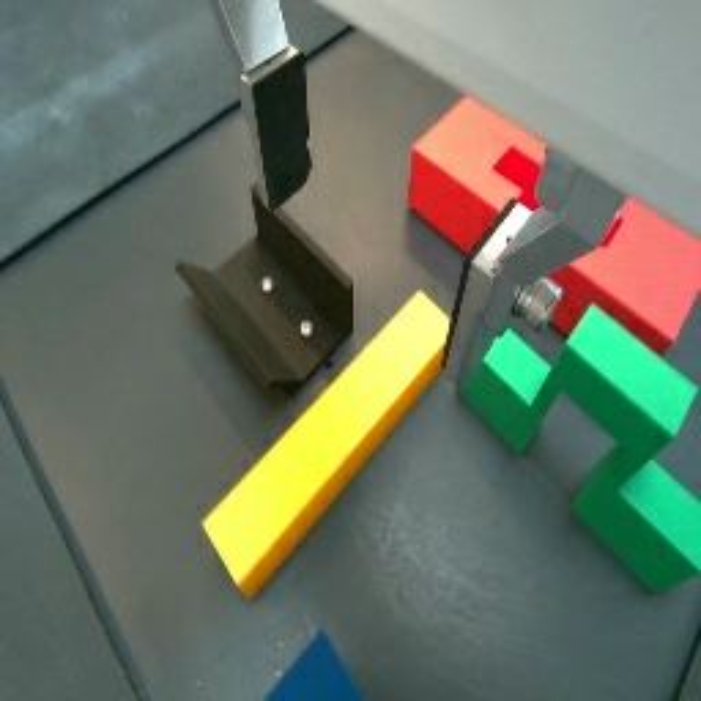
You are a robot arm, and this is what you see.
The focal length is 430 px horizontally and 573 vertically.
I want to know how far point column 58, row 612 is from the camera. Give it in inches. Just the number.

9.8

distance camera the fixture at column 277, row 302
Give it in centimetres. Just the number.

36.7

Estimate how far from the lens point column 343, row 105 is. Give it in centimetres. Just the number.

49.8

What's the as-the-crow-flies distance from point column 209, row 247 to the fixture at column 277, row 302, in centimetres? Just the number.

9.0

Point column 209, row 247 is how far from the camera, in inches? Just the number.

15.9

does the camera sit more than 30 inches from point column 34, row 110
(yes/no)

No

